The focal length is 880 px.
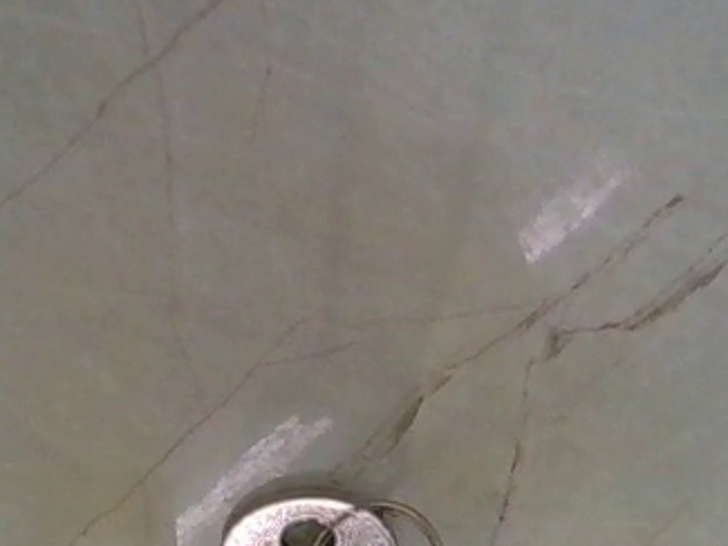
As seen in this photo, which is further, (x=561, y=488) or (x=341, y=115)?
(x=561, y=488)

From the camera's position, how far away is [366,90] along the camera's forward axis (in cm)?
8.3

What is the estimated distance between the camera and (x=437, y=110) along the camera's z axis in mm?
85

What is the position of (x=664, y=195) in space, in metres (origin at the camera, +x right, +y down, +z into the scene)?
(0.030, -0.008, 0.092)

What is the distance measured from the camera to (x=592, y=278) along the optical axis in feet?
0.308

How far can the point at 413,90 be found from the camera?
84mm

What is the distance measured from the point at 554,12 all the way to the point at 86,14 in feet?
0.139

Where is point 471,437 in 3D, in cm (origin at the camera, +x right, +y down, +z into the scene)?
(1.2, 1.9, 9.9)

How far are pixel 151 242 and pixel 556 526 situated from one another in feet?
0.193

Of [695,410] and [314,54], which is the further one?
[695,410]

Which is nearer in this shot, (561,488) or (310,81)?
(310,81)

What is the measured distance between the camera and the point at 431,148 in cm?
8.6

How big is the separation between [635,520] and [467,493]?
22 millimetres

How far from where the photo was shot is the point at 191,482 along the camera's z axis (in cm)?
9.6

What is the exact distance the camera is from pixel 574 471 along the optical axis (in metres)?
0.103

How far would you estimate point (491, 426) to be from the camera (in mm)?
99

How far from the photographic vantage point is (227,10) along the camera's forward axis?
78mm

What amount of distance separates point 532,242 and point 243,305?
0.030 metres

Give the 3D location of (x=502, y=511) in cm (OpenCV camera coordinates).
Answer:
(1.6, 2.8, 10.4)

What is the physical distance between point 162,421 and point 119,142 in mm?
31

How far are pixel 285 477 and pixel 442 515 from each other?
0.019m
